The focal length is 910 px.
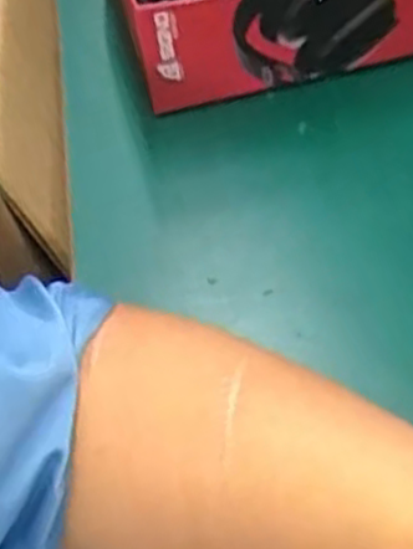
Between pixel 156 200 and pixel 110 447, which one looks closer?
pixel 110 447

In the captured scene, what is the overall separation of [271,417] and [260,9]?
0.32 m

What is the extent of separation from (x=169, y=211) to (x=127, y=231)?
0.03 metres

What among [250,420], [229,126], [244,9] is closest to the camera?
[250,420]

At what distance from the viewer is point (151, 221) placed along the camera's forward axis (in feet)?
1.94

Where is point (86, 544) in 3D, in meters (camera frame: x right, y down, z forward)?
(-0.044, 0.099, 0.348)

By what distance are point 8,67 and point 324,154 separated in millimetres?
203

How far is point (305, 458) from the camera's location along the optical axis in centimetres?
28.8

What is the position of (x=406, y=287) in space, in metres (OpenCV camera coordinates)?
(0.118, 0.008, 0.531)

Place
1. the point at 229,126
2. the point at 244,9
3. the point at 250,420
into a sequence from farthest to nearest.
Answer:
the point at 229,126 → the point at 244,9 → the point at 250,420

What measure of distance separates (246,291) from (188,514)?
9.19 inches

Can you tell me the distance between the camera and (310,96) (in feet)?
1.99

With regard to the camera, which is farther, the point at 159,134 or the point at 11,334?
the point at 159,134

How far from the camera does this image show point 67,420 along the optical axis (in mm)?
321

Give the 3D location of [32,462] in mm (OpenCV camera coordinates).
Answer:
(-57, 63, 315)

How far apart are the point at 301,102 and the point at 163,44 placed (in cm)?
10.5

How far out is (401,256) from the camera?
0.54 meters

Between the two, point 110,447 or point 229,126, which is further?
point 229,126

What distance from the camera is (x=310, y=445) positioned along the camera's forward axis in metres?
0.29

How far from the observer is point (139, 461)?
31.8 centimetres

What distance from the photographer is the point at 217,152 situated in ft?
1.95

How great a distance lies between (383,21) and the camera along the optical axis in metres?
0.58
